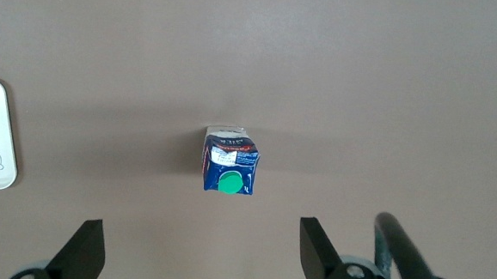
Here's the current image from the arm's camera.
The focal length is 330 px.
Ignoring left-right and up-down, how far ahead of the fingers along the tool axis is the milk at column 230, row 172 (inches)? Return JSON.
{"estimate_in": 11.1}
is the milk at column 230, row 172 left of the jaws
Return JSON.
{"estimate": false}
